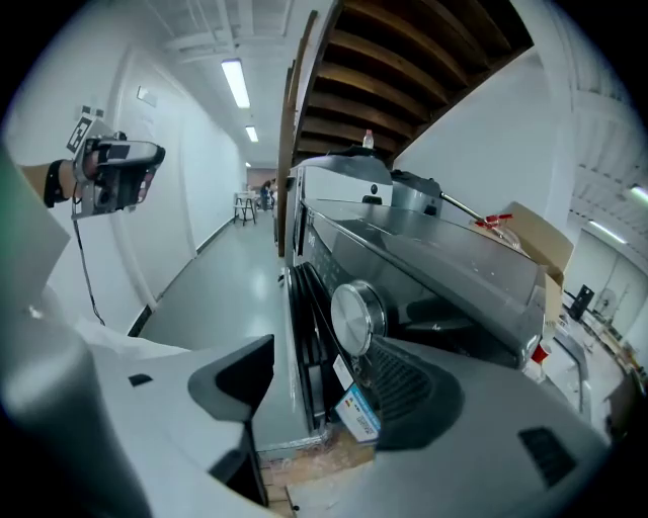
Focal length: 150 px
**Question:** What's the z-distance of the round brushed-silver dial located at [354, 317] from the camera?
**Answer:** 4.6 in

**Question:** What's the z-distance of the surface at [225, 316] from the camera?
**Answer:** 40.4 in

**Question:** What's the z-distance of the surface at [336, 402] from the camera?
**Answer:** 7.1 in

**Question:** What's the z-distance of the surface at [275, 326] from the camera?
**Answer:** 40.7 in

